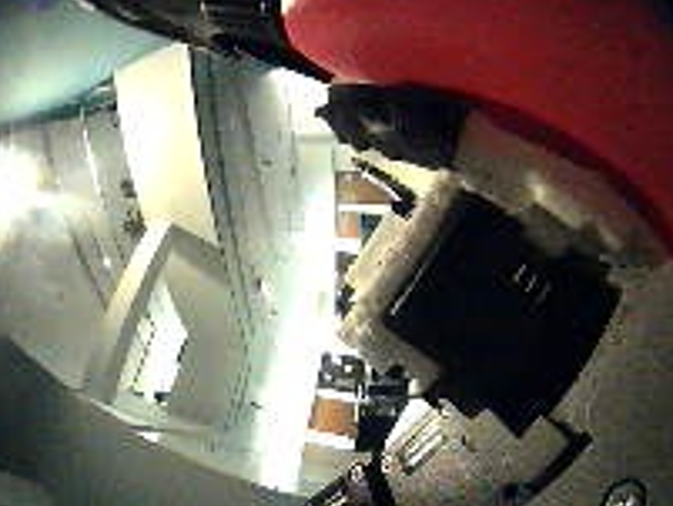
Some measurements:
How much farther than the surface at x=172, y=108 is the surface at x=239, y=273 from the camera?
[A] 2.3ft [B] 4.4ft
[B]
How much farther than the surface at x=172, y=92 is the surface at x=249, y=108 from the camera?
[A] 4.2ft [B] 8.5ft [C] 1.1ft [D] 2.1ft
[A]
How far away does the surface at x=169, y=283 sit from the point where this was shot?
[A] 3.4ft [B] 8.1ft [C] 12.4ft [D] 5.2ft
[C]
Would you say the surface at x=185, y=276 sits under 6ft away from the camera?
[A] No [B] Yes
[A]
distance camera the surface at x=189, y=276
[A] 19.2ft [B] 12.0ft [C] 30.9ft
[B]
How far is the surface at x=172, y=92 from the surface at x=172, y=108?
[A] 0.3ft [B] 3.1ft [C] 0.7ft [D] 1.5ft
[C]
